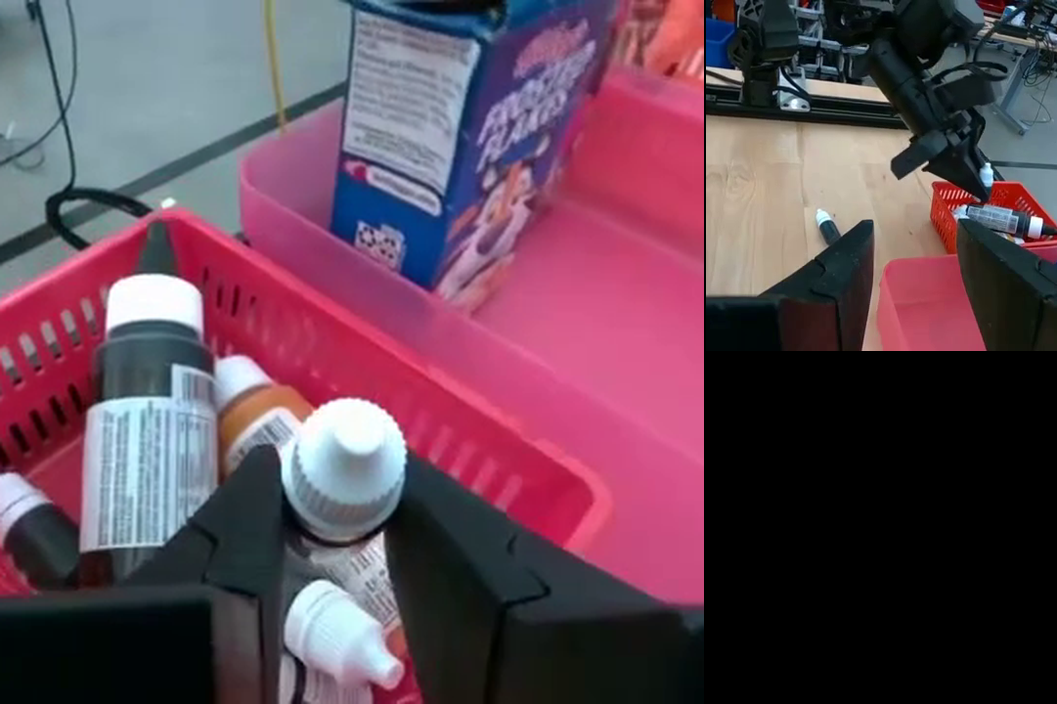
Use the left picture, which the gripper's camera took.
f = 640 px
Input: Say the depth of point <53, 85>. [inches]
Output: 76.3 in
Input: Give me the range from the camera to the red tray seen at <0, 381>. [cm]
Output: 16.9 cm
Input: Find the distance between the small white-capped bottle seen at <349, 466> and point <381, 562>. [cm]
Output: 8.4 cm
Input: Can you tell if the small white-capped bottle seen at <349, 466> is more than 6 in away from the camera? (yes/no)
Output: no
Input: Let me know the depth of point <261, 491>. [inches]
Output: 3.3 in
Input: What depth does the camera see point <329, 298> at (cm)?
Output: 18.9 cm
